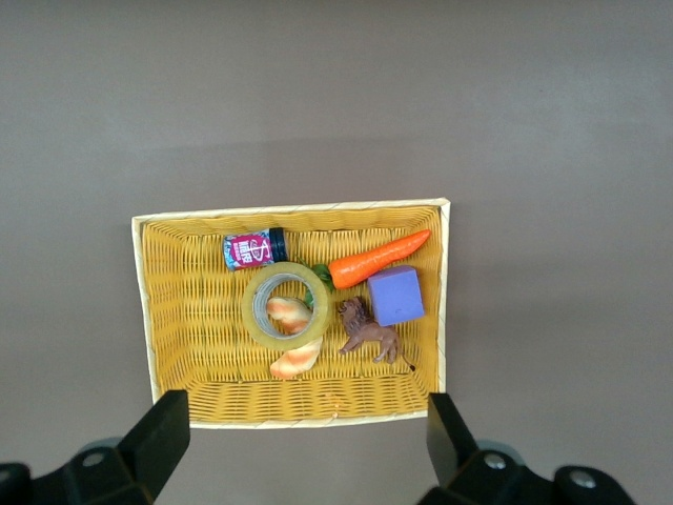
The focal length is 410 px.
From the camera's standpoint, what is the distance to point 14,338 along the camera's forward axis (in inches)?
22.54

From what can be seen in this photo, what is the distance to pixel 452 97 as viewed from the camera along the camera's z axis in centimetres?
54.4

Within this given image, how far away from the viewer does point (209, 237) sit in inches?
21.95

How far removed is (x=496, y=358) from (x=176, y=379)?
0.459m

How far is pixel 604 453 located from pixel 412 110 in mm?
594

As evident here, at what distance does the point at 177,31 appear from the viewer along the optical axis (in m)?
0.522

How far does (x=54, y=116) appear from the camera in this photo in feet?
1.746

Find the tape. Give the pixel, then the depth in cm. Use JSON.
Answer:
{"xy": [253, 311], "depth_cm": 51.8}

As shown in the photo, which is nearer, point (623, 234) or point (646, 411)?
point (623, 234)

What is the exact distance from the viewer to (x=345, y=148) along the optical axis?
1.803 ft

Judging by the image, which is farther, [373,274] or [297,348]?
[373,274]

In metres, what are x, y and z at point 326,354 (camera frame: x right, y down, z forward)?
(-0.018, 0.144, 0.586)

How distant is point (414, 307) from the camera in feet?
1.713

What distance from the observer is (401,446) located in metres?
0.613

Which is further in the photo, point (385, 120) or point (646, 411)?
point (646, 411)

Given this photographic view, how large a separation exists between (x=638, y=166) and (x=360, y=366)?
48.4cm

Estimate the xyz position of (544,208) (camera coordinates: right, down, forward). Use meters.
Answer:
(0.288, -0.064, 0.569)

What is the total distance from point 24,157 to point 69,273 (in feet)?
0.537
